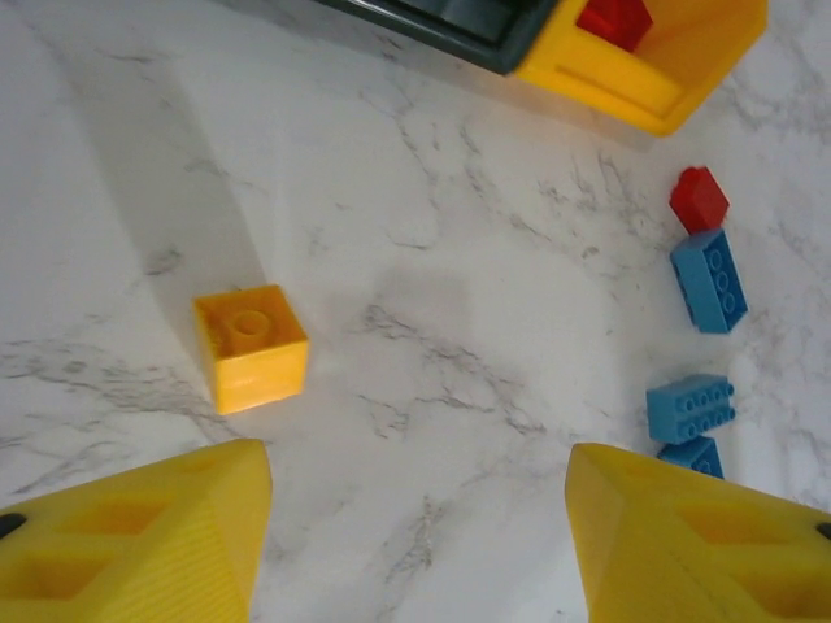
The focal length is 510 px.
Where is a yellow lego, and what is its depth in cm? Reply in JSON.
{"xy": [252, 336], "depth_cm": 17.0}
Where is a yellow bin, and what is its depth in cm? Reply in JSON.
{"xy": [651, 87], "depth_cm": 26.4}
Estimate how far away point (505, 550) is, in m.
0.26
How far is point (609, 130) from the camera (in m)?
0.31
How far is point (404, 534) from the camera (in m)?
0.23
